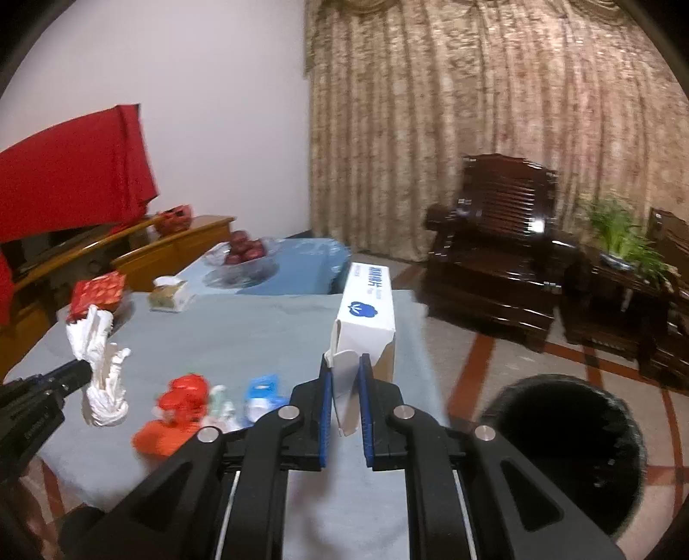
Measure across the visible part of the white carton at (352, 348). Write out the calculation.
Physical size ~ 3.1 cm
Endpoints: (329, 347), (394, 350)
Apparent size = sqrt((394 - 329)**2 + (350 - 347)**2) = 65 px
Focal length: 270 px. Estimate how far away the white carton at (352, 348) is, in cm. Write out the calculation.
Depth = focal length * physical size / apparent size = 270 * 3.1 / 65 = 12.9 cm
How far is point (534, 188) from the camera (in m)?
1.361
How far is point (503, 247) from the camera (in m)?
1.570
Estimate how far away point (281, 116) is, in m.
2.058
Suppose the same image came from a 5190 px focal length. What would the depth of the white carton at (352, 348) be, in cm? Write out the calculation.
Depth = focal length * physical size / apparent size = 5190 * 3.1 / 65 = 247.5 cm
